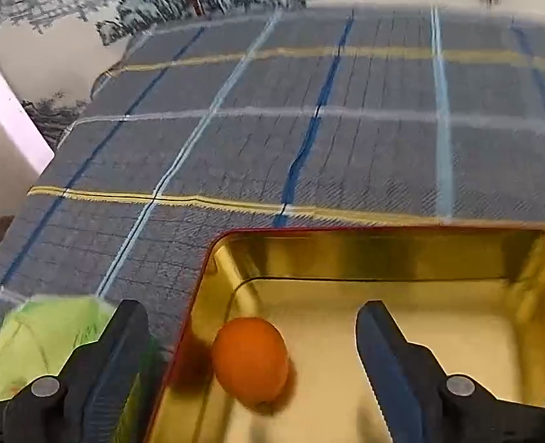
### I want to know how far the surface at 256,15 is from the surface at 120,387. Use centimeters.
52.7 centimeters

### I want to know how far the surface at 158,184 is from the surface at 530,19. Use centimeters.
48.3 centimeters

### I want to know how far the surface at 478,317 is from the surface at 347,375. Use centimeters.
7.6 centimeters

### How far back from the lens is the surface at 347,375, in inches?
7.3 inches

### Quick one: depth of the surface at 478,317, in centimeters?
18.6 centimeters

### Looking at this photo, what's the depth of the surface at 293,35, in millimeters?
430 millimeters

